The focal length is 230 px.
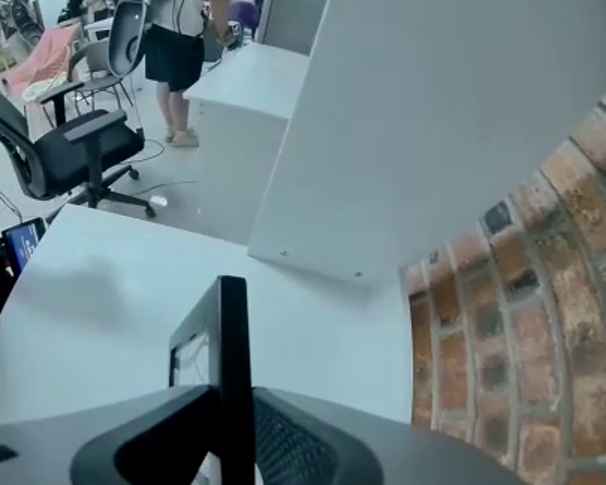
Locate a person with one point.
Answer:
(178, 8)

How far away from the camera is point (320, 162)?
0.227 meters

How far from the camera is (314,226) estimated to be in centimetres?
30.2

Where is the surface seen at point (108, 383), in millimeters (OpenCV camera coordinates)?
(-235, 176, 179)

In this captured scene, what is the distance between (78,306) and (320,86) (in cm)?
39.2

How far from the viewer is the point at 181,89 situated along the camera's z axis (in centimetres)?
123.7

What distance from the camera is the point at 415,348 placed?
36.3cm

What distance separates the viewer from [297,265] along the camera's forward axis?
38.0 cm

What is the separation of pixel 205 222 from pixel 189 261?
94.5 cm

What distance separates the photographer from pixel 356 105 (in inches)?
7.14

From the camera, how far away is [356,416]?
0.071 metres

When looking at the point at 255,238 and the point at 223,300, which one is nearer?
the point at 223,300

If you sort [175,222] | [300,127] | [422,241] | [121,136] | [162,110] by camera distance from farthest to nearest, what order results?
[162,110], [175,222], [121,136], [422,241], [300,127]

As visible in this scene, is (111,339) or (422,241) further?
(422,241)

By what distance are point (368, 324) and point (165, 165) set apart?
163.3 cm

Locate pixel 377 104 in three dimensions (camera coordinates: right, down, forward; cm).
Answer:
(6.4, -11.1, 17.9)

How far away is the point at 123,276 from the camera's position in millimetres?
264

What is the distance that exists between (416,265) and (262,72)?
1.063 m
